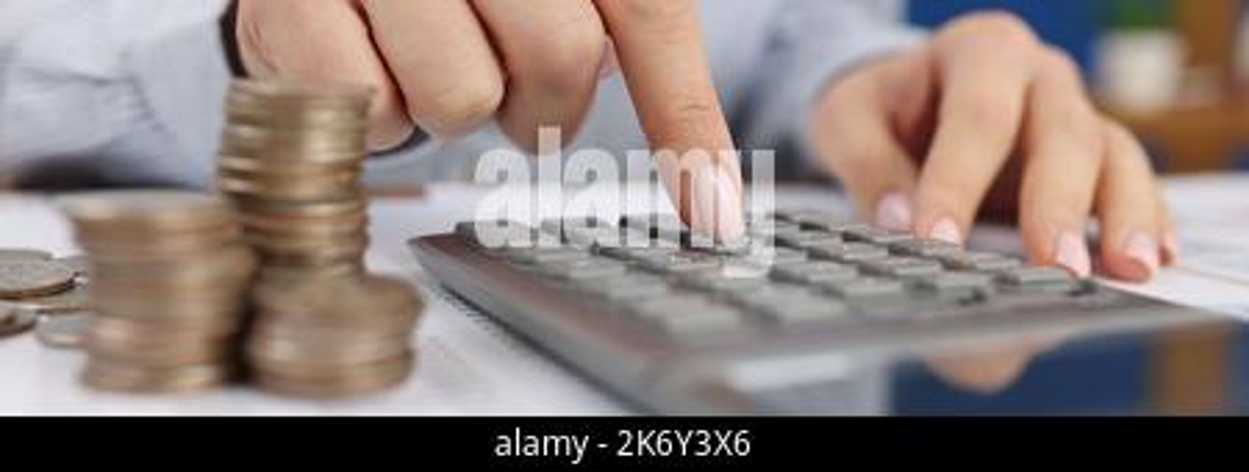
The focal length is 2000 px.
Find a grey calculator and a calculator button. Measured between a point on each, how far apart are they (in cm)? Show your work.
Grey calculator: at (756, 301), depth: about 34.1 cm
Calculator button: at (686, 315), depth: about 32.6 cm
Offset across the image: about 1.2 cm
Depth offset = 34.1 - 32.6 = 1.5 cm
Distance = sqrt(offset across the image^2 + depth offset^2) = sqrt(1.2^2 + 1.5^2) = 1.9 cm
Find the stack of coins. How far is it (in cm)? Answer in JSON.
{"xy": [162, 290], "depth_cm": 31.6}
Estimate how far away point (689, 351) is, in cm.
31.4
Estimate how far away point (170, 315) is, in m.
0.318
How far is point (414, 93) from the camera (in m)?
0.443
